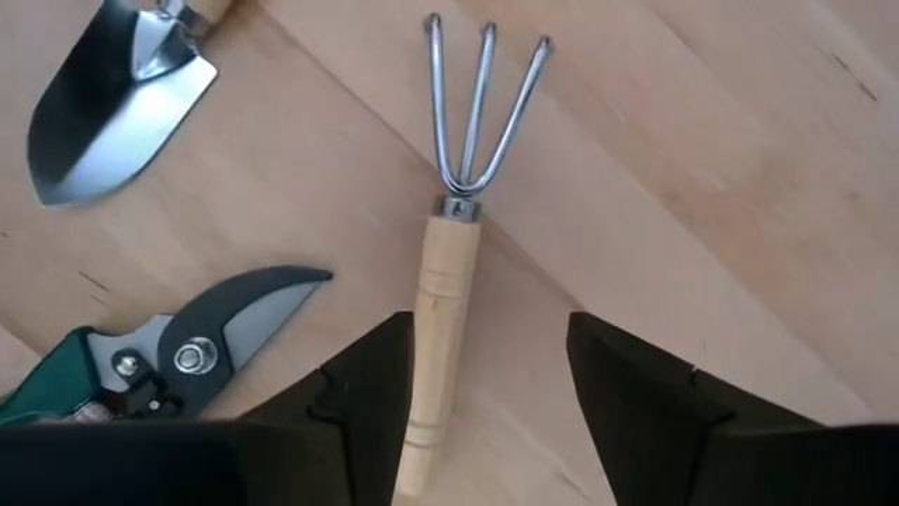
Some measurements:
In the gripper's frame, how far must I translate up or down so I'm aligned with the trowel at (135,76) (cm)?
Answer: 6.1 cm up
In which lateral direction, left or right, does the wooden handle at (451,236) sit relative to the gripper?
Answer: left
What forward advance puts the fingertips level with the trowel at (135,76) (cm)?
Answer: 5.9 cm
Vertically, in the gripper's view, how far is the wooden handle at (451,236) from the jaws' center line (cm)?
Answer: 1.4 cm up
